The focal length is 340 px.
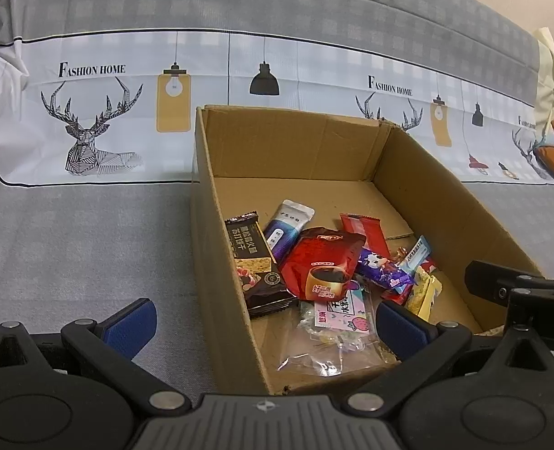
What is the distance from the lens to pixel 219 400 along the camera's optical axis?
61mm

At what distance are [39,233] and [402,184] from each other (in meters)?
0.48

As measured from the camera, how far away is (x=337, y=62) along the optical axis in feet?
2.07

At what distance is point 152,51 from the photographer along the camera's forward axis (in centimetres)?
51.6

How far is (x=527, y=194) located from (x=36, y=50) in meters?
1.15

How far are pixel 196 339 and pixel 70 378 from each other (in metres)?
0.24

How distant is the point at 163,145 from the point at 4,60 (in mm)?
359

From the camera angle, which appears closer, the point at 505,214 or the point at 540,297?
the point at 540,297

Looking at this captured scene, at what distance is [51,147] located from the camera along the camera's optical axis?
0.46m

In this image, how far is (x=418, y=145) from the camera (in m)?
0.42

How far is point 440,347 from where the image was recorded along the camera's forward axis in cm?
8.1

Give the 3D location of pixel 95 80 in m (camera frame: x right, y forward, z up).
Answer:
(-0.317, 0.493, 0.253)

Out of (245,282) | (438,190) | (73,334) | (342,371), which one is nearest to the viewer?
(73,334)

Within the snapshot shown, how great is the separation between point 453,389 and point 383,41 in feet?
2.50

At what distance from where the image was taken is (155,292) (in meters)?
0.32

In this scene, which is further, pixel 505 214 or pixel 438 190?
pixel 505 214

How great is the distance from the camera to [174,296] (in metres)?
0.32

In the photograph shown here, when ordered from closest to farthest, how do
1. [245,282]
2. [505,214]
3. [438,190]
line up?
1. [245,282]
2. [438,190]
3. [505,214]

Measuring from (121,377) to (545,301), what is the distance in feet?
0.44

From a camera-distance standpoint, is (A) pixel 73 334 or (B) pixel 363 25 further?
(B) pixel 363 25

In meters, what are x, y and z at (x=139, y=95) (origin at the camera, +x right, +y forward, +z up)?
(-0.239, 0.526, 0.228)

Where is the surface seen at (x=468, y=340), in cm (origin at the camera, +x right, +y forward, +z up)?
(5.5, 8.2, -3.3)

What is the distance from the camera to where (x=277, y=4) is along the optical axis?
1.822 ft
